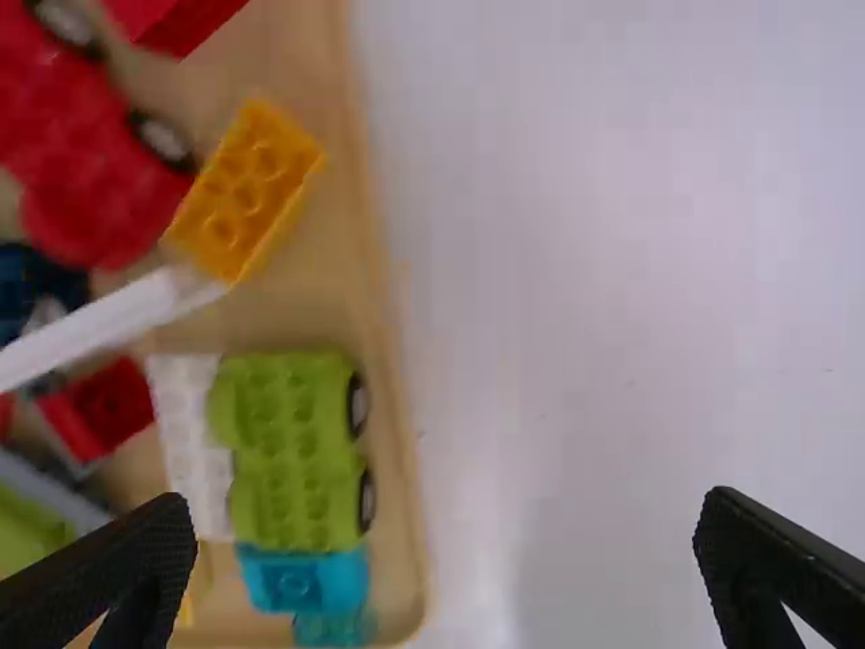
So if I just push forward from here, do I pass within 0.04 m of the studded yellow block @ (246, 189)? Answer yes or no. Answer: no
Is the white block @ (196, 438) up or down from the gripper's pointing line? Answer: down
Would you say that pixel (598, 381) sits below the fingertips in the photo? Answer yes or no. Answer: no
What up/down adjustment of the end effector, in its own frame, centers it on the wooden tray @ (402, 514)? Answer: down 0.118 m
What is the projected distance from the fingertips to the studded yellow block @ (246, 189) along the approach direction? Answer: ~0.117 m
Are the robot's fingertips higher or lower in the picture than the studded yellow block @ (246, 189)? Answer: lower
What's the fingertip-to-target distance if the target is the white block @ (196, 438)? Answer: ~0.180 m
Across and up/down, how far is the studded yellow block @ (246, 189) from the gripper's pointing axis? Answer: left 0.070 m, up 0.035 m
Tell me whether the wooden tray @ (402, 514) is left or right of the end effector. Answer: left
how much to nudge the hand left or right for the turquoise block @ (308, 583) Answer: left 0.063 m
